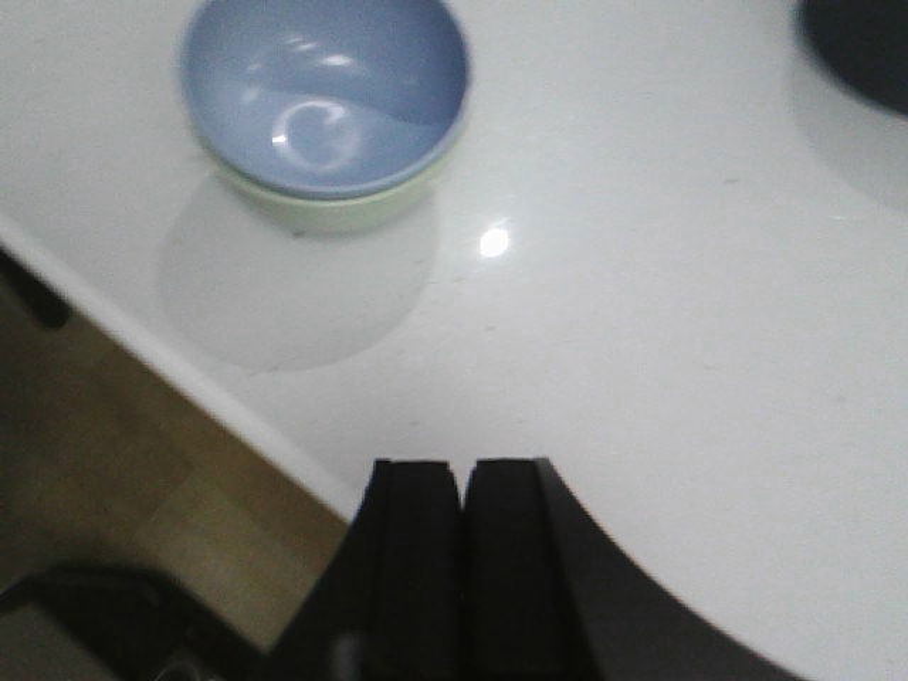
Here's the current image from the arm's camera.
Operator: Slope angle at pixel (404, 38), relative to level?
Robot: Approx. 65°
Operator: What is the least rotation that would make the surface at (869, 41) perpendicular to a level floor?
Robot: Approx. 5°
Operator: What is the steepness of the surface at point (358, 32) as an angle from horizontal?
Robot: Approx. 63°
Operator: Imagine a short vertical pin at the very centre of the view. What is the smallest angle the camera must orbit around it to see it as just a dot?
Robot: Approx. 25°
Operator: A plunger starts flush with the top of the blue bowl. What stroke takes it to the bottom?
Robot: Approx. 6.1 centimeters
